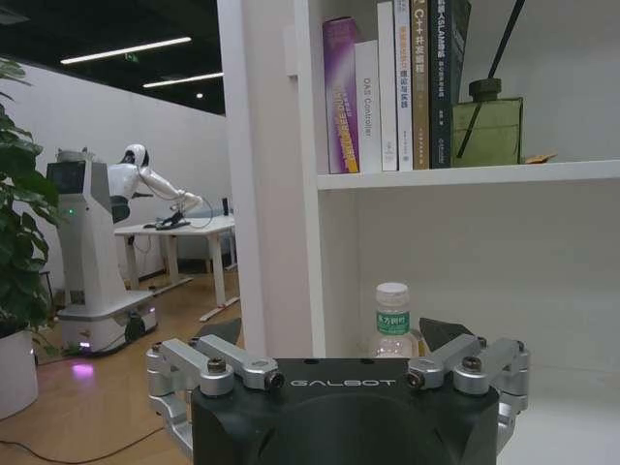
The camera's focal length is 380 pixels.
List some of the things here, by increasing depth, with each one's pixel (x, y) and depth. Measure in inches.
1. book: [449, 19], 17.9 in
2. clear plastic bottle: [393, 337], 18.3 in
3. book: [402, 15], 18.3 in
4. book: [386, 18], 18.5 in
5. book: [418, 139], 19.0 in
6. book: [366, 52], 19.3 in
7. purple box: [339, 35], 19.6 in
8. green glass diffuser bottle: [487, 130], 20.2 in
9. white table: [572, 417], 20.4 in
10. green potted plant: [25, 195], 68.7 in
11. white robot: [100, 316], 94.2 in
12. white table: [212, 231], 121.6 in

